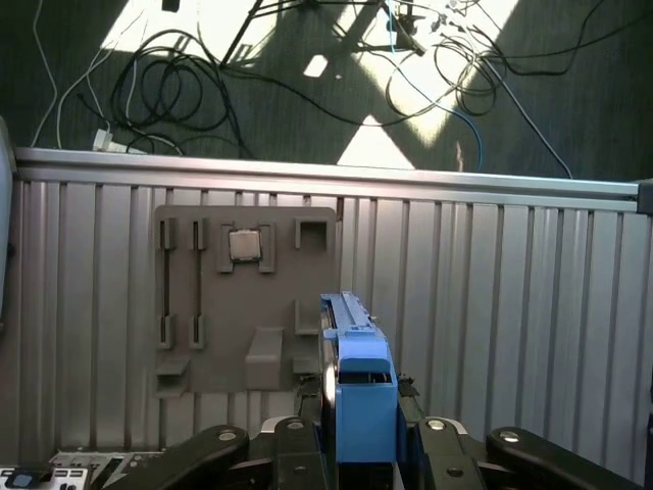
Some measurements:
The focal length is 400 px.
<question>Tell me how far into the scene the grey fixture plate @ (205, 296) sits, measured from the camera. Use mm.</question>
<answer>about 463 millimeters</answer>
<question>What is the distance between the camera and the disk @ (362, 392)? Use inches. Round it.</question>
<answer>about 5 inches</answer>
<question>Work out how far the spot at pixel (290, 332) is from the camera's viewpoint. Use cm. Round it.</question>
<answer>about 47 centimeters</answer>
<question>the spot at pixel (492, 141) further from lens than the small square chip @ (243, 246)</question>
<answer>yes</answer>
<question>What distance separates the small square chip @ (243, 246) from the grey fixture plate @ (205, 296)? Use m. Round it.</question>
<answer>about 0.07 meters</answer>
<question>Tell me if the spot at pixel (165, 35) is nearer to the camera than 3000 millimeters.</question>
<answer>yes</answer>
